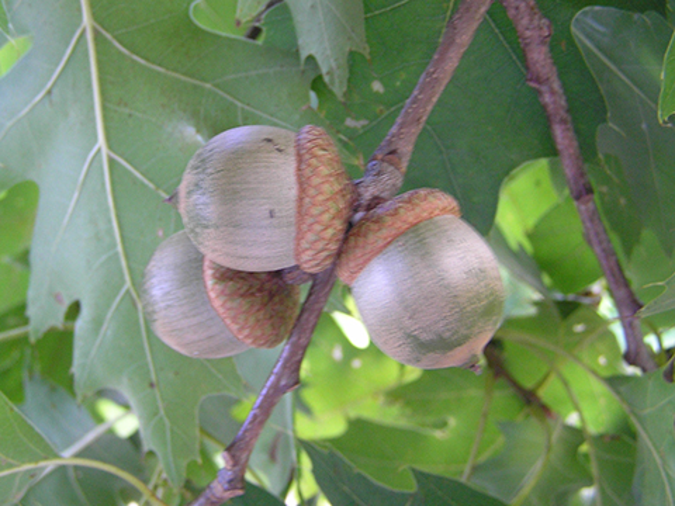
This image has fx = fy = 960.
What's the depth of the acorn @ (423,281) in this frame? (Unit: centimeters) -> It's about 13.3 cm away.
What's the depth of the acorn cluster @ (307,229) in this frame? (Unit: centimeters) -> It's about 13.7 cm away.
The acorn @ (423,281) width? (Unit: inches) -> Something like 0.8 in.
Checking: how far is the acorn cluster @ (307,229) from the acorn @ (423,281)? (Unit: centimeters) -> It's about 1.8 cm.
